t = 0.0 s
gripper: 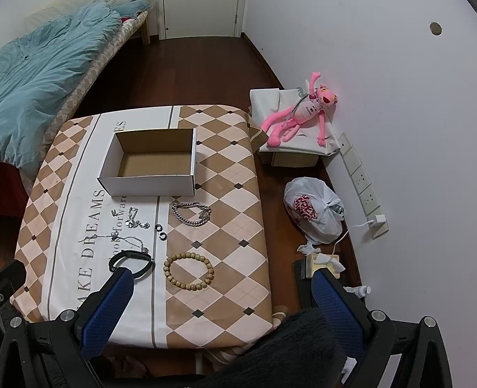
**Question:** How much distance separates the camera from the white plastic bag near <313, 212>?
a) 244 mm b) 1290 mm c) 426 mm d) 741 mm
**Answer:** d) 741 mm

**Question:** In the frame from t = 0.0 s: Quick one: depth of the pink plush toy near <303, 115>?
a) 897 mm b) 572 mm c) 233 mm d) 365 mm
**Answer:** a) 897 mm

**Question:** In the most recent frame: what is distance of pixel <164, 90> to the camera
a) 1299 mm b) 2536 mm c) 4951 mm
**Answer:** a) 1299 mm

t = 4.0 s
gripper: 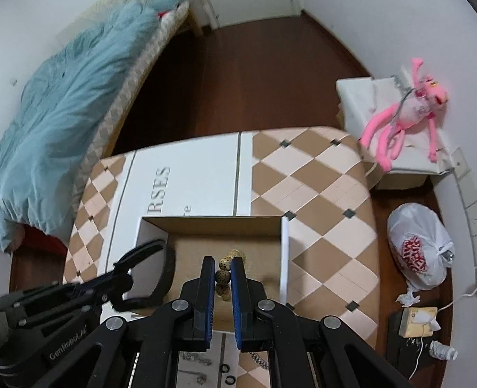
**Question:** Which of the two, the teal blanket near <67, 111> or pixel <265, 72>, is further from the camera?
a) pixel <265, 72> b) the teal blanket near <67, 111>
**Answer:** a) pixel <265, 72>

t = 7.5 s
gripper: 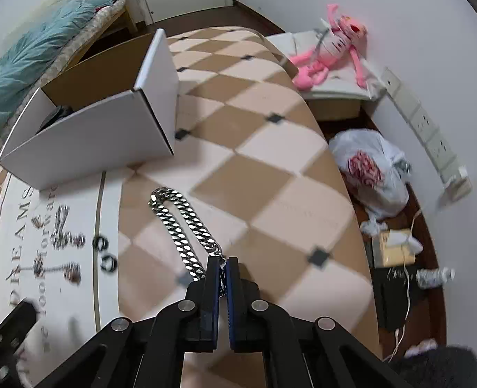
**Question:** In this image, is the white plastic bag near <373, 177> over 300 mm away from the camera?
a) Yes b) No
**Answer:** a) Yes

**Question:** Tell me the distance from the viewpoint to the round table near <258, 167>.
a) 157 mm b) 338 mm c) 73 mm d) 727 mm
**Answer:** a) 157 mm

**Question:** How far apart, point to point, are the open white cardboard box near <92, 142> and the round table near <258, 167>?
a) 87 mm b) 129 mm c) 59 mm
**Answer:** b) 129 mm

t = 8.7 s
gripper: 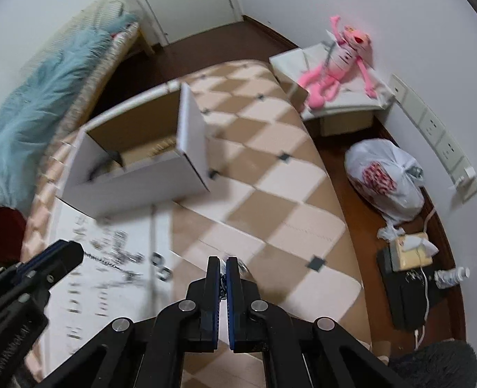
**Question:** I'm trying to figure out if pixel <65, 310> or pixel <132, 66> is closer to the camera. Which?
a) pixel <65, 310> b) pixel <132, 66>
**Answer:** a) pixel <65, 310>

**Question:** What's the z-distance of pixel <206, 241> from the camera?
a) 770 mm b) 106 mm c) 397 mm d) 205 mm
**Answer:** d) 205 mm

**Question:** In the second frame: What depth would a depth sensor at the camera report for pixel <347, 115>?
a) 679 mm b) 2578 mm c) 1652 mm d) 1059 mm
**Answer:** a) 679 mm

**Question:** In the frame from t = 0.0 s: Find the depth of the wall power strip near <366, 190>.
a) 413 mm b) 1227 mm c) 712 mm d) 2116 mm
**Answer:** c) 712 mm

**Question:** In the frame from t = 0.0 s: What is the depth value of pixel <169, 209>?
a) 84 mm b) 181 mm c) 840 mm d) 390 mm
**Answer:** d) 390 mm

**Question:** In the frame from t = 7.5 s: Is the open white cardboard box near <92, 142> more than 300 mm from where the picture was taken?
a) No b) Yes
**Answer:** a) No

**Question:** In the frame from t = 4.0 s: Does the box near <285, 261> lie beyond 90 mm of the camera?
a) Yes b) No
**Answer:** a) Yes

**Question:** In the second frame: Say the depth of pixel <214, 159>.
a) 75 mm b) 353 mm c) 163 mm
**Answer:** b) 353 mm

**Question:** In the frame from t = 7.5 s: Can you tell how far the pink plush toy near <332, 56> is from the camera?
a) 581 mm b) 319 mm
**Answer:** a) 581 mm

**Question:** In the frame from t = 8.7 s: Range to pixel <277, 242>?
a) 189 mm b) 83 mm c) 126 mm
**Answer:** a) 189 mm

